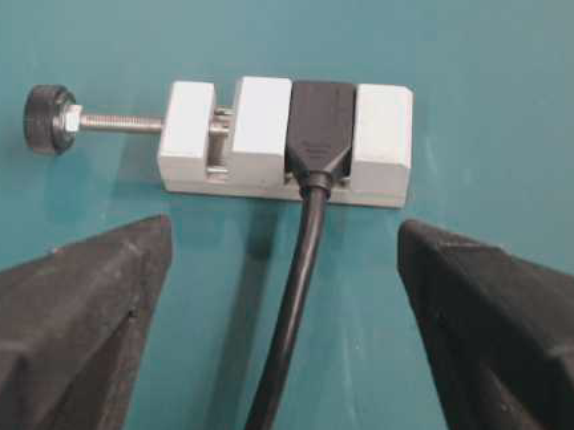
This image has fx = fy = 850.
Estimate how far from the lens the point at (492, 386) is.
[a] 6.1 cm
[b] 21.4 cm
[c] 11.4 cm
[c]

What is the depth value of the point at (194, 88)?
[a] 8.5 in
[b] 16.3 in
[a]

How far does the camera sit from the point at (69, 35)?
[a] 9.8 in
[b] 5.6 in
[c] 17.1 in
[a]

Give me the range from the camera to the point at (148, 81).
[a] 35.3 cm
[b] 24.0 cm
[b]

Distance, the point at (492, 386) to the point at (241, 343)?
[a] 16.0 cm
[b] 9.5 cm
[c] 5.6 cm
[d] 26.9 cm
[b]

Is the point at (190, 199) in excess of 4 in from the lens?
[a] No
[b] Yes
[b]

